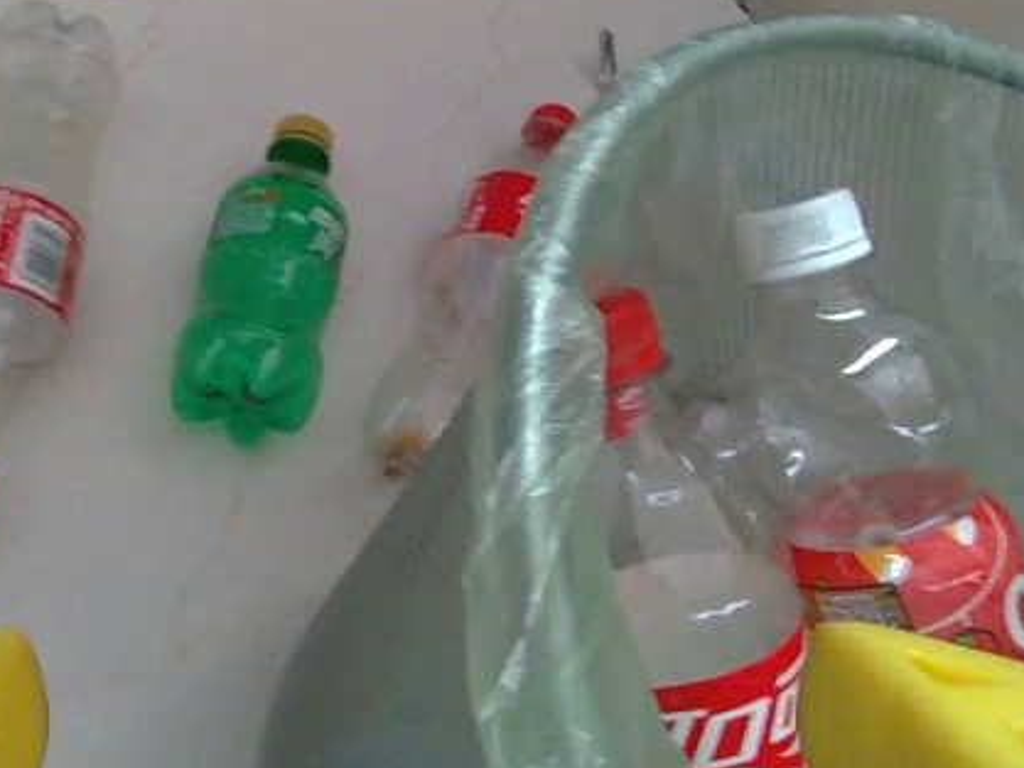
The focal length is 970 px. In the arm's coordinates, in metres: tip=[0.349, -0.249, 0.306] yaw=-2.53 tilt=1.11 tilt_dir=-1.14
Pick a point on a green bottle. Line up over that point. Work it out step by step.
Green bottle: pixel (246, 361)
Going straight down, the gripper lands: below the picture
Offset right in the picture ≈ 0.013 m
Offset up in the picture ≈ 0.178 m
Picture right, in the arm's axes = (cos(yaw), sin(yaw)) = (cos(-2.53), sin(-2.53)) = (-0.819, -0.574)
Picture up, in the arm's axes = (-sin(yaw), cos(yaw)) = (0.574, -0.819)
Move = offset right × picture right + offset up × picture up = 0.013 × (-0.819, -0.574) + 0.178 × (0.574, -0.819) = (0.092, -0.153) m
Target = tip + move = (0.349, -0.249) + (0.092, -0.153) = (0.441, -0.402) m
Distance to move = √(0.092² + (-0.153)²) = 0.179 m
Lined up before moving (within 0.02 m)? 0.179 ≥ 0.02, so no
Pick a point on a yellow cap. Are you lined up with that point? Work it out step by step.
Yellow cap: pixel (300, 123)
Going straight down, the gripper lands: below the picture
Offset right in the picture ≈ 0.026 m
Offset up in the picture ≈ 0.321 m
Picture right, in the arm's axes = (cos(yaw), sin(yaw)) = (cos(-2.53), sin(-2.53)) = (-0.819, -0.574)
Picture up, in the arm's axes = (-sin(yaw), cos(yaw)) = (0.574, -0.819)
Move = offset right × picture right + offset up × picture up = 0.026 × (-0.819, -0.574) + 0.321 × (0.574, -0.819) = (0.163, -0.278) m
Target = tip + move = (0.349, -0.249) + (0.163, -0.278) = (0.512, -0.527) m
Distance to move = √(0.163² + (-0.278)²) = 0.322 m
Lined up (within 0.02 m)? 0.322 ≥ 0.02, so no
